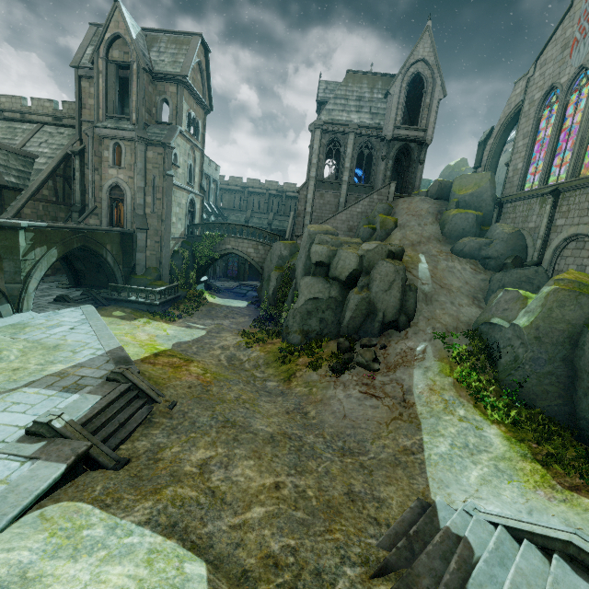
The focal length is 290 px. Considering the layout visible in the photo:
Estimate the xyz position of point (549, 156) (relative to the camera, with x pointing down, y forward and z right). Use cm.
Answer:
(-893, 1911, 1657)

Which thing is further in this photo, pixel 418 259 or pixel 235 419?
pixel 418 259

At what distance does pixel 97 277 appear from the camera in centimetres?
2339

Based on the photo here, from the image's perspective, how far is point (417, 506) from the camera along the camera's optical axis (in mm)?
7855

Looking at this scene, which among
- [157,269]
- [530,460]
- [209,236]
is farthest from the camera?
[209,236]

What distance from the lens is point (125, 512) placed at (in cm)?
640

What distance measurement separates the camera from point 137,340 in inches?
665

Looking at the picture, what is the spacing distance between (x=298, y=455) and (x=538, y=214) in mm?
21174

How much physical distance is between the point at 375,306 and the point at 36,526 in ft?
48.4

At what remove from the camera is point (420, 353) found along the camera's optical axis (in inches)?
567

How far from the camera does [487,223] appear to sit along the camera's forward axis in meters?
23.0

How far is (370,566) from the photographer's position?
20.1ft

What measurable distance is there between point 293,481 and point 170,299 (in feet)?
62.8

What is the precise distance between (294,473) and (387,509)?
2.66 m

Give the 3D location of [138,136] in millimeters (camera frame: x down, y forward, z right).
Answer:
(-12536, 23391, -12390)

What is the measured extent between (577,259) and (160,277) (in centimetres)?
2902

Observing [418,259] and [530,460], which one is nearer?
[530,460]

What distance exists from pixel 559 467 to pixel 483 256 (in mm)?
14282

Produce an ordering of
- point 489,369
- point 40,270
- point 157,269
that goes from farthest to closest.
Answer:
point 157,269
point 40,270
point 489,369

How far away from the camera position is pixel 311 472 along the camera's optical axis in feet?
28.9

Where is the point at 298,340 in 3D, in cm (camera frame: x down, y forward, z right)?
(289, 1828, 26)

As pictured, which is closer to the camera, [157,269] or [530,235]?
[530,235]

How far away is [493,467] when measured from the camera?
9.38m
